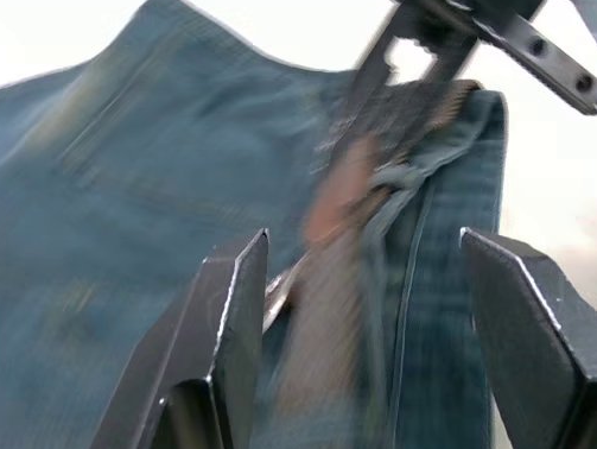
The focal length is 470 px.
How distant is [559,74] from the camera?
0.518ft

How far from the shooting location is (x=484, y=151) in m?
0.247

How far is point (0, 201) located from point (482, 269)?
0.935 ft

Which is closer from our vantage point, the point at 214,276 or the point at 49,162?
the point at 214,276

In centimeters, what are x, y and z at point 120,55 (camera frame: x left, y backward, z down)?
(13.2, -35.3, -12.5)

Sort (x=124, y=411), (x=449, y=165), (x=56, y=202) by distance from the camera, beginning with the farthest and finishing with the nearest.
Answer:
(x=56, y=202) → (x=449, y=165) → (x=124, y=411)

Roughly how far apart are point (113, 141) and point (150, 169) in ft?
0.110

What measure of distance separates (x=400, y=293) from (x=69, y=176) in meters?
0.222

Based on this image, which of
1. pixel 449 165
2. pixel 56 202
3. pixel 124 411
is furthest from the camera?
pixel 56 202

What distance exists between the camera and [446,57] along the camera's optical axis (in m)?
0.176

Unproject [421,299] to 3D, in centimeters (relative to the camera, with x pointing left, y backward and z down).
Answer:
(-5.2, -19.4, 3.2)

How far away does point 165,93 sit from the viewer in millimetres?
343

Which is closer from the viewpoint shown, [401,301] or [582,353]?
[582,353]

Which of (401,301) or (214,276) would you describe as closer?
(214,276)

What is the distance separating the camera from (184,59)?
358 mm

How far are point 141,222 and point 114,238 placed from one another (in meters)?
0.018

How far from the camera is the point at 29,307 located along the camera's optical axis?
9.88 inches

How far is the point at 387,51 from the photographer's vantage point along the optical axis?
18.4cm

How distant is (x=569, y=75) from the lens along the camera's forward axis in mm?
157

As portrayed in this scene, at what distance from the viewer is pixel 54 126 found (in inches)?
12.52

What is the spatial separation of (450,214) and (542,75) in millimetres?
71

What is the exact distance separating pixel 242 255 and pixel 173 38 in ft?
1.078

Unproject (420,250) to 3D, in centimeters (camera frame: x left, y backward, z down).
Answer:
(-5.4, -20.4, 1.1)
